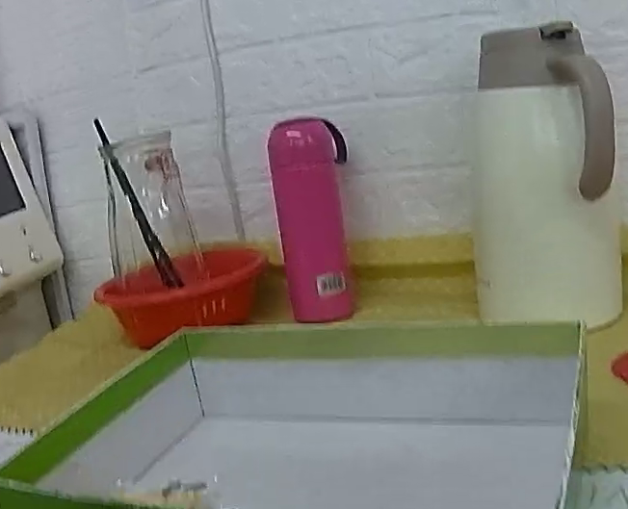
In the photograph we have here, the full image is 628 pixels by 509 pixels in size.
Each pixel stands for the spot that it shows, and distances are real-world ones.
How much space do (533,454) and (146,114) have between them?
0.634 m

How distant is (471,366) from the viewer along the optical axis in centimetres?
43.0

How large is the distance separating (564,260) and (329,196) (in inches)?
9.37

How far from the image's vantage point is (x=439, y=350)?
43.7 centimetres

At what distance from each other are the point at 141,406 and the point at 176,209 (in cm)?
30.7

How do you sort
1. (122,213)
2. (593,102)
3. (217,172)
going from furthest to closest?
(217,172)
(122,213)
(593,102)

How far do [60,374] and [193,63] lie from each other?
373 millimetres

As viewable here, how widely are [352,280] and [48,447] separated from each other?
442 mm

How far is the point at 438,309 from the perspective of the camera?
68.7 centimetres

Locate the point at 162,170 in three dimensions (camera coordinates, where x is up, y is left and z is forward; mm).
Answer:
(86, 154, 716)

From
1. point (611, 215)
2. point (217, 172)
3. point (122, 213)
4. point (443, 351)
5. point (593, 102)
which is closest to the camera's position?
point (443, 351)

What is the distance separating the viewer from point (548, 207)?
1.833 feet

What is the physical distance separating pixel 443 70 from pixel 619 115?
177 millimetres

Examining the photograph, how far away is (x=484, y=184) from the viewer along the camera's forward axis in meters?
0.598

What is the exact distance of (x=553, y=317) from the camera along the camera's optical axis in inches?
22.79

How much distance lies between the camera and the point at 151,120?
33.39 inches

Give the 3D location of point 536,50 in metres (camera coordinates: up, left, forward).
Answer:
(0.168, -0.173, 0.544)

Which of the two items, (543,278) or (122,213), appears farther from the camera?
(122,213)

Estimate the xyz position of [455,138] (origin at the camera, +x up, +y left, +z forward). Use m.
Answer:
(0.117, -0.137, 0.701)

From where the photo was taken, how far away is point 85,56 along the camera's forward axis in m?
0.866

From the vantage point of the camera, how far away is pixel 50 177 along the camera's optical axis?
3.083ft

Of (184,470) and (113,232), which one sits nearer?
(184,470)

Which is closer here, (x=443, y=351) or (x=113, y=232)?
(x=443, y=351)
